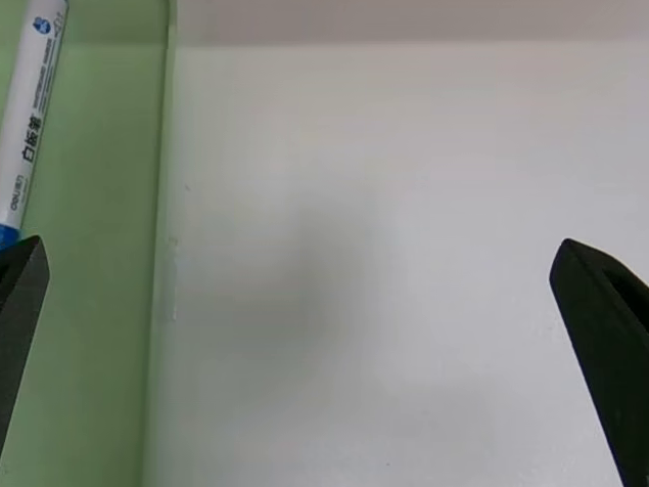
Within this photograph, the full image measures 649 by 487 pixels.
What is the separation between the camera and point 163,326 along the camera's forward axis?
0.26m

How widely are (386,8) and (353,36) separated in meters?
0.02

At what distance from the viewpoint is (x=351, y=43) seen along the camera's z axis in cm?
30.2

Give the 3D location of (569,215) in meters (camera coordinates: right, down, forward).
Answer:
(0.097, -0.010, 0.284)

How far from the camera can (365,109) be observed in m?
0.29

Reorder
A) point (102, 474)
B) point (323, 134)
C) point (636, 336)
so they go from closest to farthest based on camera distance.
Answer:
point (636, 336)
point (102, 474)
point (323, 134)

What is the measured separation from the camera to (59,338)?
256 millimetres

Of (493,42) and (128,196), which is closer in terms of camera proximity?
(128,196)

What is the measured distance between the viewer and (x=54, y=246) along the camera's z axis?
267 mm

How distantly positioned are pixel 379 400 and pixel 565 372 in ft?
0.24

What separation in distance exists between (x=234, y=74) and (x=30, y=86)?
8.7 centimetres

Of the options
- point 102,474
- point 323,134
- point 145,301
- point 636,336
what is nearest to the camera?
point 636,336

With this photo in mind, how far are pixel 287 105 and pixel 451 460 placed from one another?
0.16 meters

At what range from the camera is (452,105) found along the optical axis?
29.6 cm

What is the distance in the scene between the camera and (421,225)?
0.28m

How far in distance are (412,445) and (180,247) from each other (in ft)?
0.40

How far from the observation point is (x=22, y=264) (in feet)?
0.36

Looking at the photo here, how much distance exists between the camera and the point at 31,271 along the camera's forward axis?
114 millimetres

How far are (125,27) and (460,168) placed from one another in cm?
16.0

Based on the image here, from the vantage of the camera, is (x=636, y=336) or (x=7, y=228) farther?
(x=7, y=228)

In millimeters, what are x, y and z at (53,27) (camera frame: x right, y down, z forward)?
(-116, -92, 278)

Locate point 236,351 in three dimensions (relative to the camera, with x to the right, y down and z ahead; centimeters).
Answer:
(-3.5, 4.3, 26.0)

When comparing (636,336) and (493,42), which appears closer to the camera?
(636,336)
